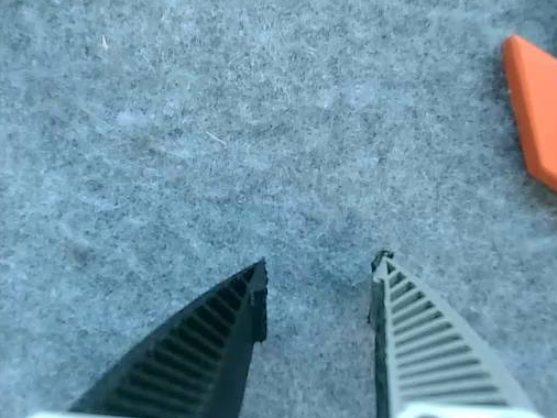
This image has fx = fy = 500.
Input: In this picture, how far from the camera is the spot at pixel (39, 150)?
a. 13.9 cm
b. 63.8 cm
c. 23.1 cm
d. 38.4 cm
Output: a. 13.9 cm
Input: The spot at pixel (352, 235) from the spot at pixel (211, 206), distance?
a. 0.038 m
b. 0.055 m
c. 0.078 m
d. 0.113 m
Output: a. 0.038 m
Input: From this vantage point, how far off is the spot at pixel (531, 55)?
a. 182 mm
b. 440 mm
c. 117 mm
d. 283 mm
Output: c. 117 mm
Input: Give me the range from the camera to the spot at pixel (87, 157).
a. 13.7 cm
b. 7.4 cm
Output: a. 13.7 cm
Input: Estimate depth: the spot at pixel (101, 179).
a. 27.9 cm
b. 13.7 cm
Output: b. 13.7 cm
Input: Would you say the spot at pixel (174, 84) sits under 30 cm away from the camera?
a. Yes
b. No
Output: a. Yes
